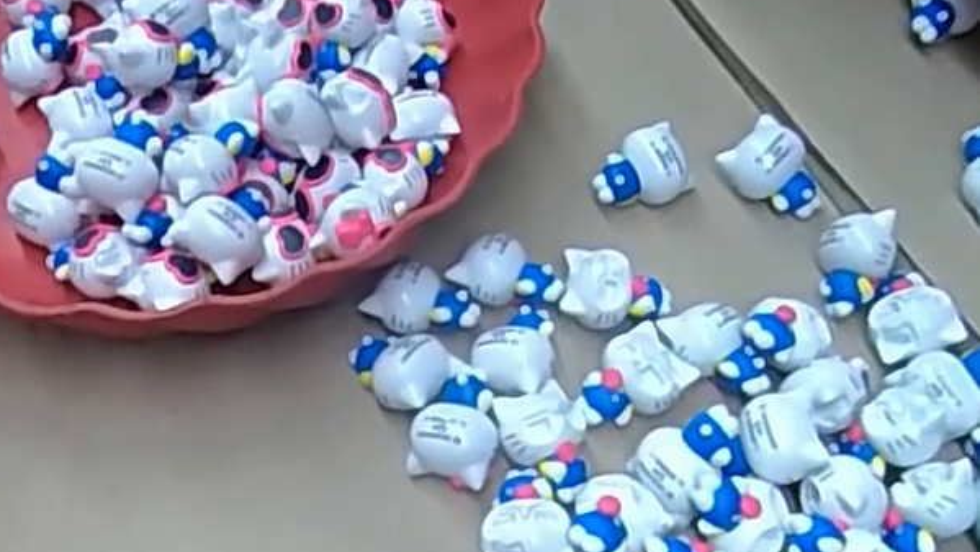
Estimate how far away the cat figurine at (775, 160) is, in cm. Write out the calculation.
Edges: (743, 136), (815, 213)
True size ≈ 3.5 cm
Size in the image = √((815 − 743)² + (213 − 136)²) = 105 px
Focal length ≈ 1110 px
Distance = focal length × true size ÷ size in the image = 1110 × 3.5 ÷ 105 = 37.0 cm
